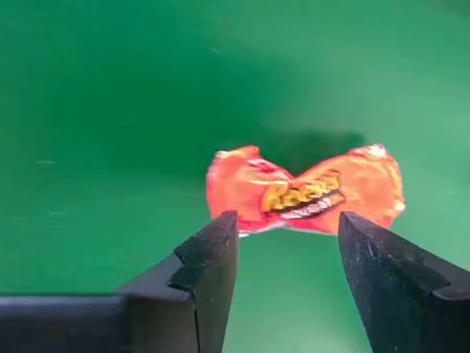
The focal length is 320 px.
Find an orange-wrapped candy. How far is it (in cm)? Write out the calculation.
Position in the image: (352, 182)
Opposite edges: (207, 191), (401, 188)
Apparent span = sqrt((401 - 207)^2 + (191 - 188)^2) = 194 px
Physical span ≈ 7.6 cm
Depth = focal length * physical span / apparent span = 320 * 7.6 / 194 = 12.5 cm
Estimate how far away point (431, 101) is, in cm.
14.0
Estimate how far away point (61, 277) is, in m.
0.129
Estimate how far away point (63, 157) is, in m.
0.110
